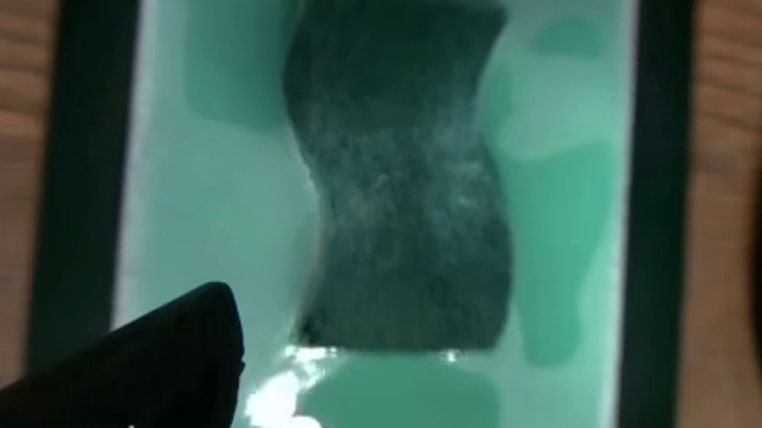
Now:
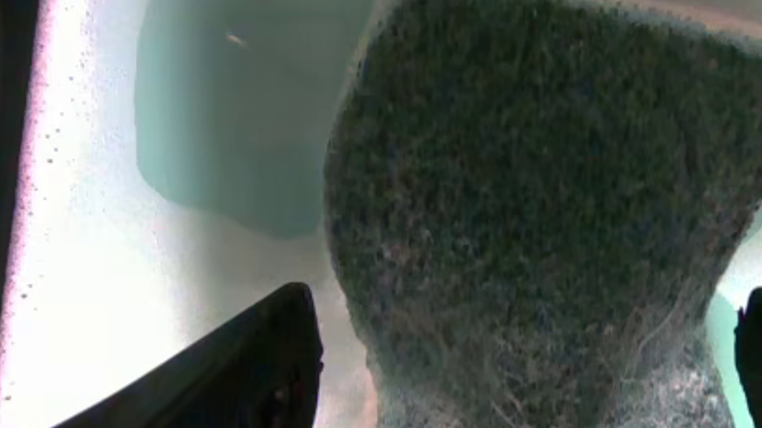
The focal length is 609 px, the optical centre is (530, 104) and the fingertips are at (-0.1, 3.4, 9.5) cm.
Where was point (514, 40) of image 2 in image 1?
[350, 12]
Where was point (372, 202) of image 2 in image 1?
[299, 95]
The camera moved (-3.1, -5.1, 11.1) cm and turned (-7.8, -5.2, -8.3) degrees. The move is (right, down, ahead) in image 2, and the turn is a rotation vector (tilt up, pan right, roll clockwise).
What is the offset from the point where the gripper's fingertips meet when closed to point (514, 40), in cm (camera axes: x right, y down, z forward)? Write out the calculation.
Same point in image 1: (350, 12)
Lens distortion: small
With the camera's turn undone = (350, 12) rotated by (7.8, 5.2, 8.3) degrees = (425, -94)
Disparity in y = -94 - 40 = -134 px
Pixels from centre = -94 - 104 = -198 px
Depth = (focal length × move down - pixels from centre × move ahead) / disparity = (609 × (-5.1) - (-198) × 11.1) / (-134) = (-3105.9 - (-2197.8)) / (-134) = -908.1 / (-134) = 6.8 cm
Right of the camera = (x - centre x) × depth / focal length = (514 - 530) × 6.8 / 609 = -0.2 cm
Down from the camera = (y - centre y) × depth / focal length = (40 - 104) × 6.8 / 609 = -0.7 cm
From the fingertips = (right, down, depth) - fingertips = (-0.2, -0.7, 6.8) - (-0.1, 3.4, 9.5) = (-0.1, -4.1, -2.7) cm
Would the fingertips close on that exact spot? no
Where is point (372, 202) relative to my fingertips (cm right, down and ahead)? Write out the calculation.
Same point in image 1: (299, 95)
Lens distortion: small
With the camera's turn undone = (299, 95) rotated by (7.8, 5.2, 8.3) degrees = (367, -16)
Disparity in y = -16 - 202 = -218 px
Pixels from centre = -16 - 104 = -120 px
Depth = (focal length × move down - pixels from centre × move ahead) / disparity = (609 × (-5.1) - (-120) × 11.1) / (-218) = (-3105.9 - (-1332)) / (-218) = -1773.9 / (-218) = 8.1 cm
Right of the camera = (x - centre x) × depth / focal length = (372 - 530) × 8.1 / 609 = -2.1 cm
Down from the camera = (y - centre y) × depth / focal length = (202 - 104) × 8.1 / 609 = 1.3 cm
From the fingertips = (right, down, depth) - fingertips = (-2.1, 1.3, 8.1) - (-0.1, 3.4, 9.5) = (-2.0, -2.1, -1.4) cm
Would the fingertips close on that exact spot? no
